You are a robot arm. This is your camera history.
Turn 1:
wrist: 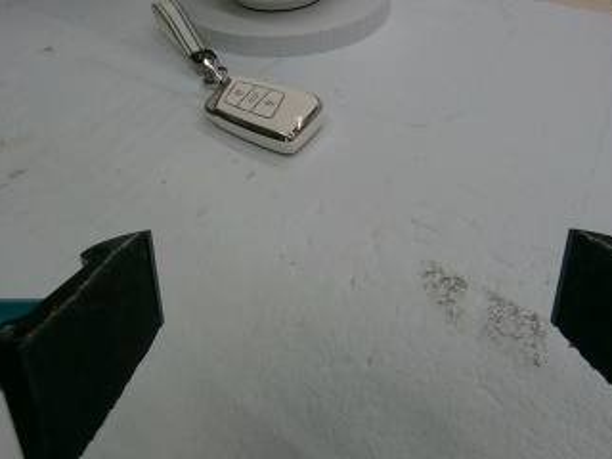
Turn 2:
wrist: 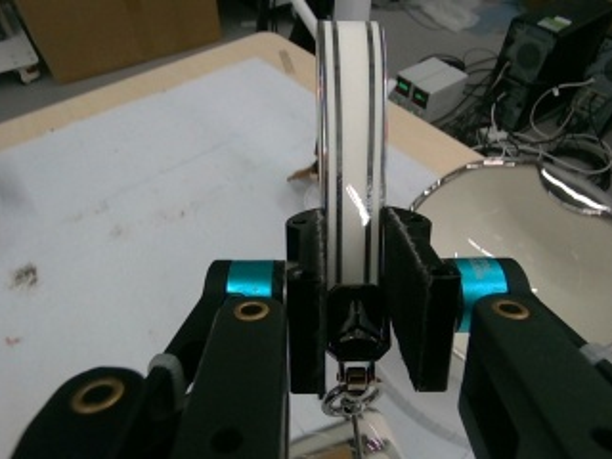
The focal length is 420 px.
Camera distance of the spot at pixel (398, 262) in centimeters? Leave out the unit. 9.1
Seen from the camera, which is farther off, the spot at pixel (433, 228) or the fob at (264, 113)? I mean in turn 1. fob at (264, 113)
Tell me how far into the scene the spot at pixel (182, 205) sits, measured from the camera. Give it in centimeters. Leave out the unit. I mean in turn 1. 20.1
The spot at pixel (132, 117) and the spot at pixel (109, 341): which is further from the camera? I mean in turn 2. spot at pixel (132, 117)
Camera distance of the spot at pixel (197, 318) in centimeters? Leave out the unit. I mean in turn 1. 16.1
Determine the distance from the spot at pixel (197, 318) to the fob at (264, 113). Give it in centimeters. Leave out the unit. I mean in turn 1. 11.4
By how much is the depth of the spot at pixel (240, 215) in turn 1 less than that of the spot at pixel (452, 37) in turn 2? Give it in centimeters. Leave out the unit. 182.1
